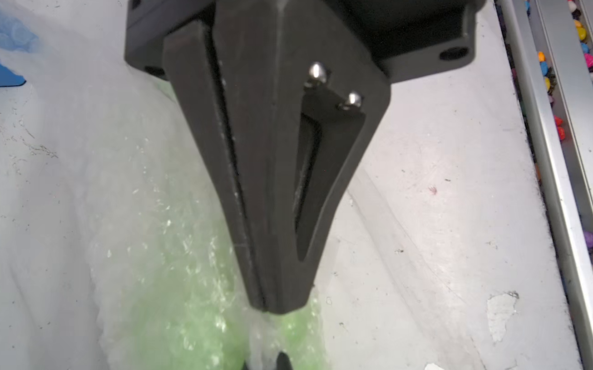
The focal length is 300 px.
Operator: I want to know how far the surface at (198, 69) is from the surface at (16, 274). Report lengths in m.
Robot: roughly 0.237 m
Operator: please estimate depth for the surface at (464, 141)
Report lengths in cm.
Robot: roughly 22.6 cm
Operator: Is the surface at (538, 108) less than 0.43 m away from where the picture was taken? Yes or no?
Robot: yes
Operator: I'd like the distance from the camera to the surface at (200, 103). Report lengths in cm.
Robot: roughly 8.0 cm
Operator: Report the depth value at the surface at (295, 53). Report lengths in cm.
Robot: roughly 7.1 cm
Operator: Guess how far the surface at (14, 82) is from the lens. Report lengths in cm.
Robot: roughly 25.2 cm
